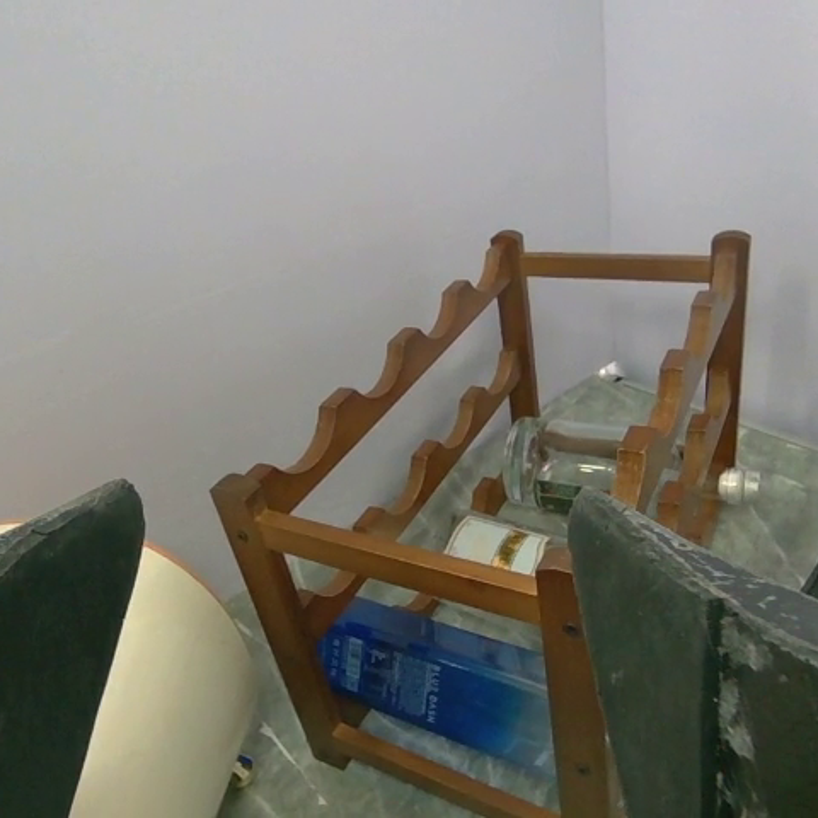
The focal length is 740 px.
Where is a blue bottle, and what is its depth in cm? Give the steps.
Position in the image: (457, 682)
Edge pixels: (428, 730), (465, 631)
Apparent size = sqrt((465 - 428)^2 + (730 - 631)^2) = 106 px
True size ≈ 7.3 cm
Depth = focal length * true size / apparent size = 740 * 7.3 / 106 = 51.0 cm
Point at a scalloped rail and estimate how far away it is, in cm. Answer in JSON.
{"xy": [351, 409], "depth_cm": 51.7}
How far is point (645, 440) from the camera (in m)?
0.407
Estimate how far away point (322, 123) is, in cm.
65.7
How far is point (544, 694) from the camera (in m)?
0.480
